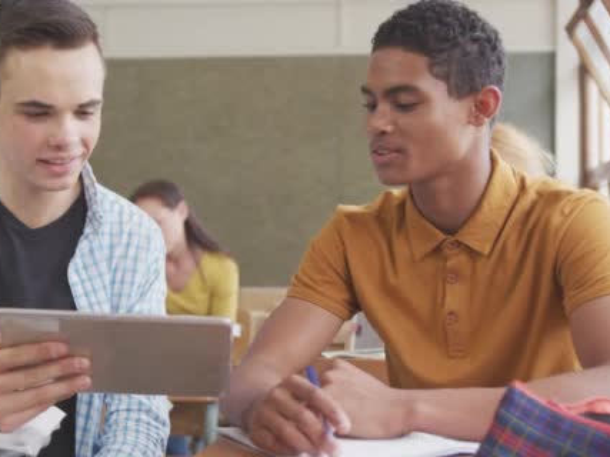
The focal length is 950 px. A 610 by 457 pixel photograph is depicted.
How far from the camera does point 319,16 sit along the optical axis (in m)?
8.52

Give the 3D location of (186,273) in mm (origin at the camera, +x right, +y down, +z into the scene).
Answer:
(-567, 215, 4539)

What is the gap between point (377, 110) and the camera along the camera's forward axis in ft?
5.19

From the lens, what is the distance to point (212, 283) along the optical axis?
453 centimetres

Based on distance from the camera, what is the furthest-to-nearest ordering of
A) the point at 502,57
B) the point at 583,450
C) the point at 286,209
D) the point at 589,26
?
the point at 286,209 > the point at 589,26 > the point at 502,57 > the point at 583,450

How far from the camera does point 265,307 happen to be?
6.71 m

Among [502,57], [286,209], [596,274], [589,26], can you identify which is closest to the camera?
[596,274]

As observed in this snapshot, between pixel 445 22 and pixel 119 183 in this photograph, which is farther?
pixel 119 183

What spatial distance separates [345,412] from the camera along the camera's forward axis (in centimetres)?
119

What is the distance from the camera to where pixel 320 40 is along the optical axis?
853 centimetres

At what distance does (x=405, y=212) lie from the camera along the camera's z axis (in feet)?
5.57

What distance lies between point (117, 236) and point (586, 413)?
42.8 inches

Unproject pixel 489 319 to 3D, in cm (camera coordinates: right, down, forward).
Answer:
(30, 15, 156)

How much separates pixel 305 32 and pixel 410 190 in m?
7.06

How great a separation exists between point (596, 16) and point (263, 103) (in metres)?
3.01

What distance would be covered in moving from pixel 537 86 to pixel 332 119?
6.06 ft

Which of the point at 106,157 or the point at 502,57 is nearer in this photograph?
the point at 502,57

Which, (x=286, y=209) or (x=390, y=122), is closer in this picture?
(x=390, y=122)

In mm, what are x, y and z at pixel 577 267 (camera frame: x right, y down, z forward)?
(420, 60, 1464)

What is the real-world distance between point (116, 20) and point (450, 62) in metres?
7.52

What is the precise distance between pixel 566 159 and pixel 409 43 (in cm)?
717

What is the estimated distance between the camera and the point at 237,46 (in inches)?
341

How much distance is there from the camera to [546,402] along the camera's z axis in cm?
62
